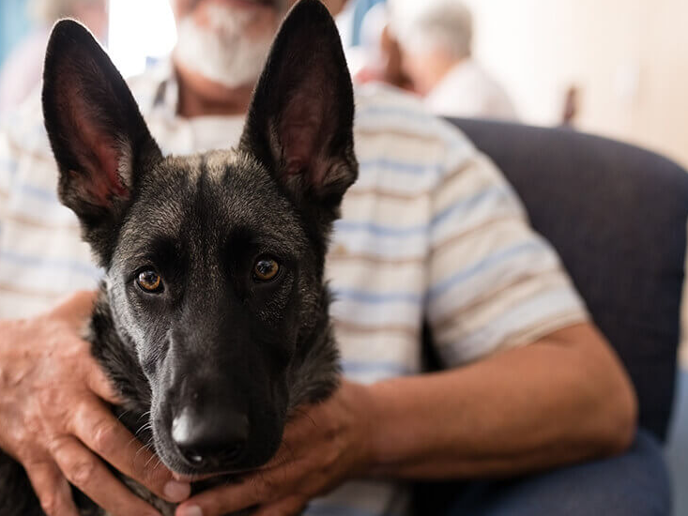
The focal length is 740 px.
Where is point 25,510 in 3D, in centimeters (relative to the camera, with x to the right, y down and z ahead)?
(-54, 43, 122)

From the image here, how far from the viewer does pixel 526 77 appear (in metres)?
7.47

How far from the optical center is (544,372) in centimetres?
147

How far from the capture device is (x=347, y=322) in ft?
5.23

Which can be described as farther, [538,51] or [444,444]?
[538,51]

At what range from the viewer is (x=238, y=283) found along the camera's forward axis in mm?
1059

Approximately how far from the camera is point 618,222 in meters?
1.79

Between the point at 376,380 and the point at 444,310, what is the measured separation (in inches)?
8.8

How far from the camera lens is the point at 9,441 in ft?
3.99

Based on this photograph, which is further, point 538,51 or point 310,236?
point 538,51

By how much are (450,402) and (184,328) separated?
2.00 feet

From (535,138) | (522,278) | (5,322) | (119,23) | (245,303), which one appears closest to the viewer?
(245,303)

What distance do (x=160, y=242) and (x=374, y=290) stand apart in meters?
0.66

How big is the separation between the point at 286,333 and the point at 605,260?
98 centimetres

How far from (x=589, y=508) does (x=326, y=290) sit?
57 cm

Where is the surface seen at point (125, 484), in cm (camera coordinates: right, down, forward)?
(-35, 36, 116)

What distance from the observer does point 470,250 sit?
162 centimetres

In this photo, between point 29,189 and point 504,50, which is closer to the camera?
point 29,189

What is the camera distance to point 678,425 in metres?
4.41

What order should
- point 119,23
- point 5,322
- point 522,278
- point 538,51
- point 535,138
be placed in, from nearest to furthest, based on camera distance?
point 5,322 < point 522,278 < point 535,138 < point 119,23 < point 538,51

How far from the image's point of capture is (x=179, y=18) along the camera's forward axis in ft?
5.90

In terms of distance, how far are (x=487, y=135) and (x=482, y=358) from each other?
2.19ft

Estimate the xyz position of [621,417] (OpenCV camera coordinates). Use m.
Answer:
(0.54, 0.31, 1.49)
